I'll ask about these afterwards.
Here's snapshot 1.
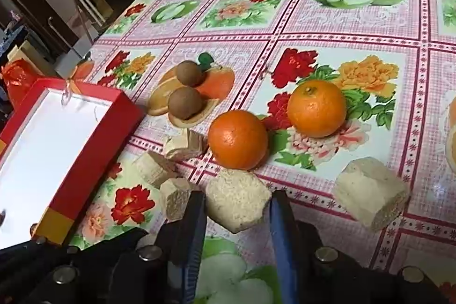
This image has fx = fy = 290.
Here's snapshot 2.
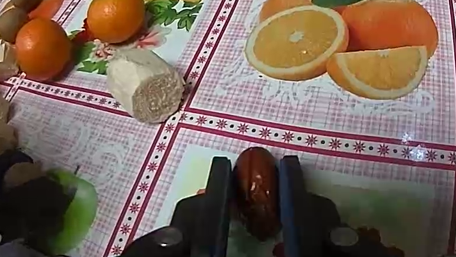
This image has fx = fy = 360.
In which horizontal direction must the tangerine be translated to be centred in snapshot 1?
Left
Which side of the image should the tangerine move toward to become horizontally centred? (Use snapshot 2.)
Right
